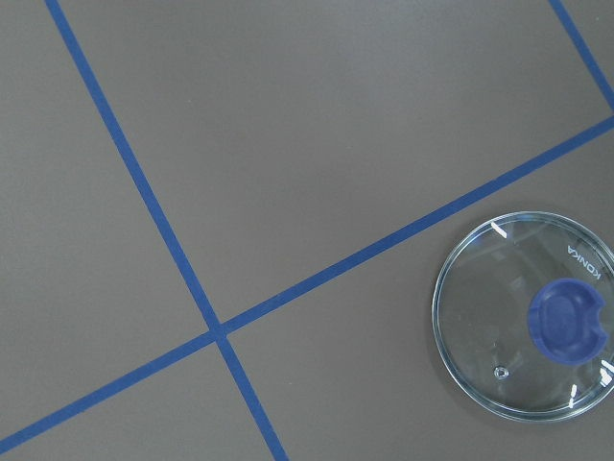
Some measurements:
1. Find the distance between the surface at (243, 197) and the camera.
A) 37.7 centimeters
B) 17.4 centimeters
A) 37.7 centimeters
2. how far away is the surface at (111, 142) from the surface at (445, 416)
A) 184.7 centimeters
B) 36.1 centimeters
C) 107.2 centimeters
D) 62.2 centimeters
B) 36.1 centimeters
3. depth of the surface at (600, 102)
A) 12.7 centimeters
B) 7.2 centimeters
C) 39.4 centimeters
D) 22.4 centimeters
C) 39.4 centimeters
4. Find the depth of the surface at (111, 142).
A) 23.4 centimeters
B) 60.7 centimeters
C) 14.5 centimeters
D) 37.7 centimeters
D) 37.7 centimeters
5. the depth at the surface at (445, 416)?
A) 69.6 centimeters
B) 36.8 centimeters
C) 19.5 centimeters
B) 36.8 centimeters
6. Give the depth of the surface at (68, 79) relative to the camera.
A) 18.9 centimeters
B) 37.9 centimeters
B) 37.9 centimeters
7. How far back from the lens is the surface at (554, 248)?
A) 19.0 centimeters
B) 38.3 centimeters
B) 38.3 centimeters
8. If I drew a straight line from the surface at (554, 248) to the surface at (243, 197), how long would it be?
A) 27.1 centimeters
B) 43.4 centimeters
A) 27.1 centimeters
